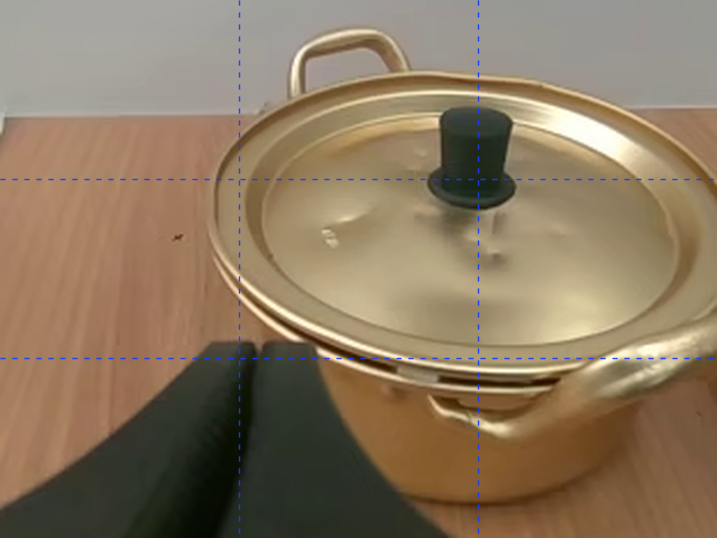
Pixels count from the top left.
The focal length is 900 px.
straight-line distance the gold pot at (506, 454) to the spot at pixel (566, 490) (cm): 4.4
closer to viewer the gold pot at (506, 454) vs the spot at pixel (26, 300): gold pot at (506, 454)
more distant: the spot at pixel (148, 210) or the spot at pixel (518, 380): spot at pixel (148, 210)
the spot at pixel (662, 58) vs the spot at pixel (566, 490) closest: spot at pixel (566, 490)
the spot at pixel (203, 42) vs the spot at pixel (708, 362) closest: spot at pixel (708, 362)
